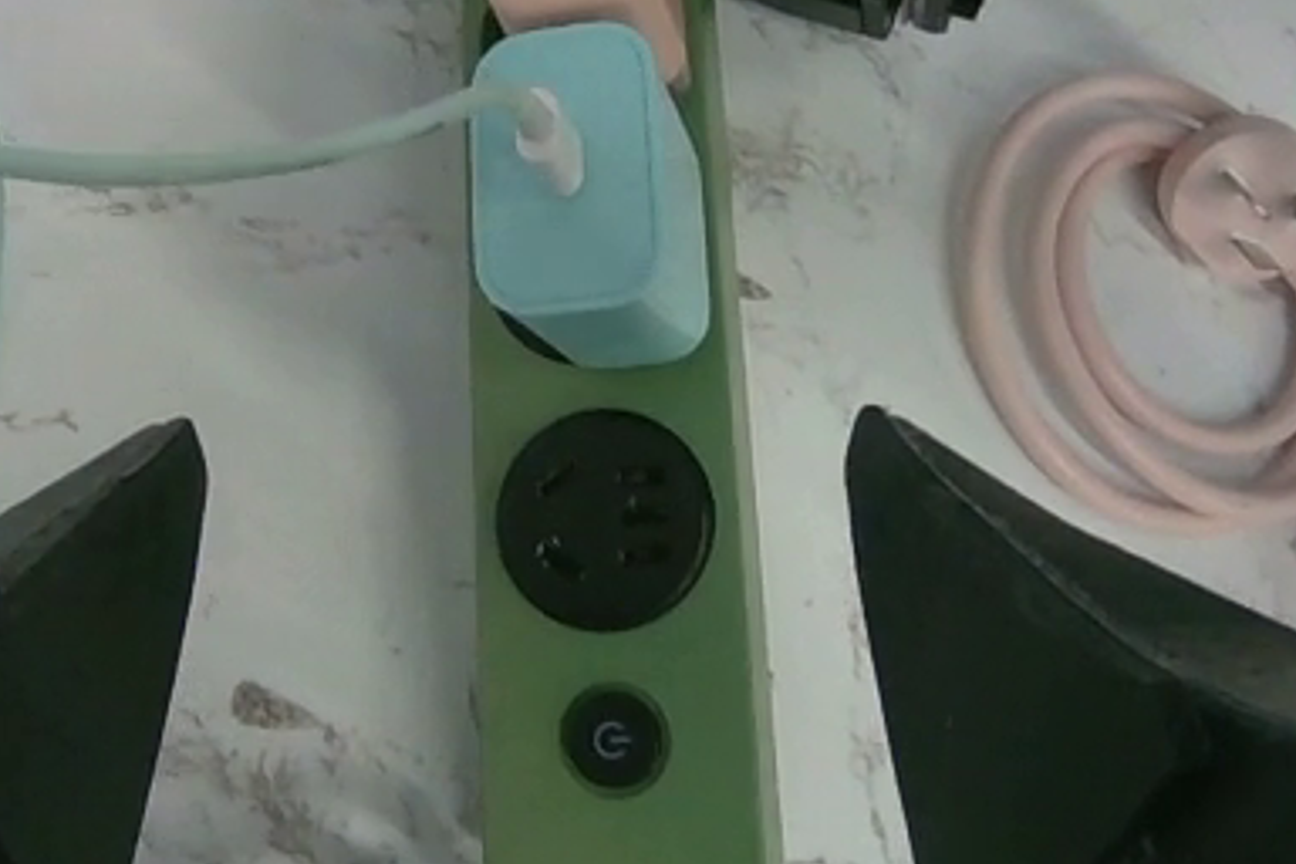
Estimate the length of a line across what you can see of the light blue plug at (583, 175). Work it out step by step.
Actual span ≈ 5.3 cm
Opposite edges: (572, 28), (598, 365)
Apparent span = √((598 − 572)² + (365 − 28)²) = 338 px
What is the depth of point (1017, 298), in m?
0.303
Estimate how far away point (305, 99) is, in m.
0.267
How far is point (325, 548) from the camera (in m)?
0.244
